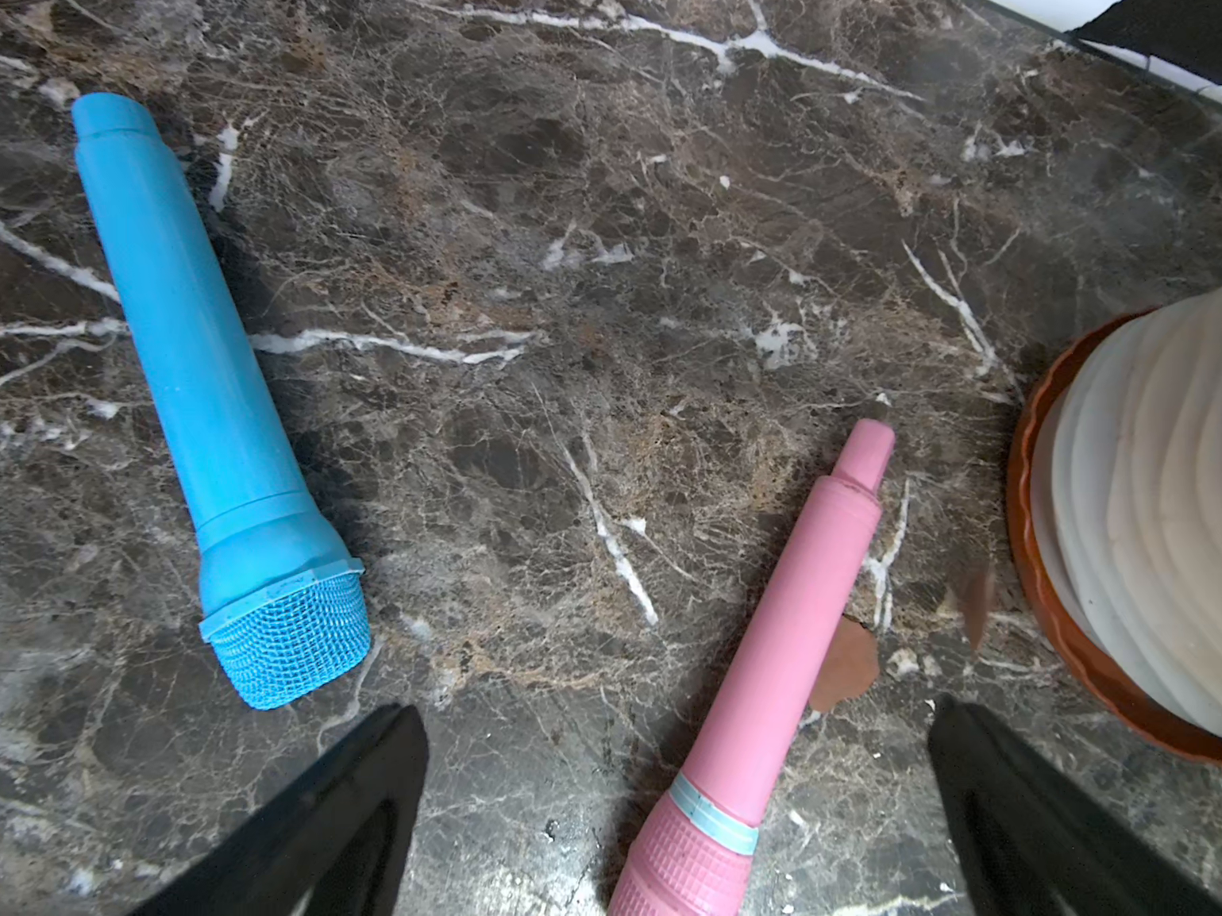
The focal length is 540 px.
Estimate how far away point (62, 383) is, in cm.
21.6
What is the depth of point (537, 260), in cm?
25.9
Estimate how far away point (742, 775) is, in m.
0.203
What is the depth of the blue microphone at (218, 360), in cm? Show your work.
Real span ≈ 22.8 cm
Endpoints: (156, 125), (306, 694)
Span in the image = sqrt((306 - 156)^2 + (694 - 125)^2) = 588 px
Distance from the camera = focal length * real span / span in the image = 540 * 22.8 / 588 = 20.9 cm
